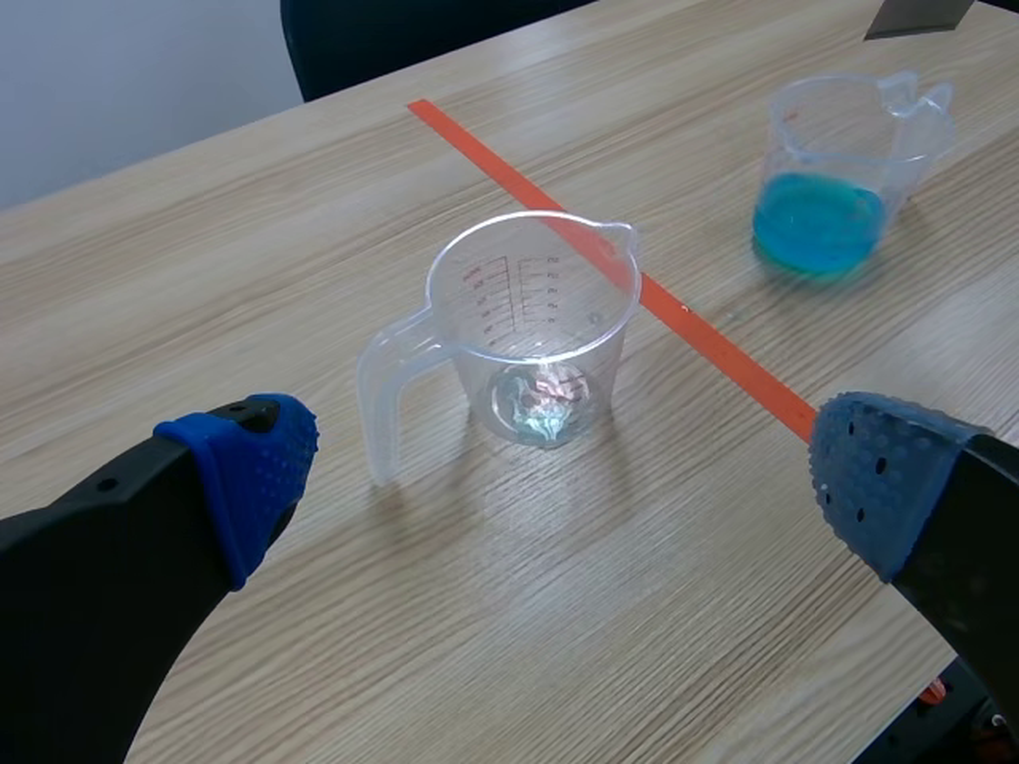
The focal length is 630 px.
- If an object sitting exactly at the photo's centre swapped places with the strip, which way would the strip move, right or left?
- left
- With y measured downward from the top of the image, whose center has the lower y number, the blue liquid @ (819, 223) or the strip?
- the blue liquid
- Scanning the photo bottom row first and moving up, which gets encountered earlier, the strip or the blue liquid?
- the strip
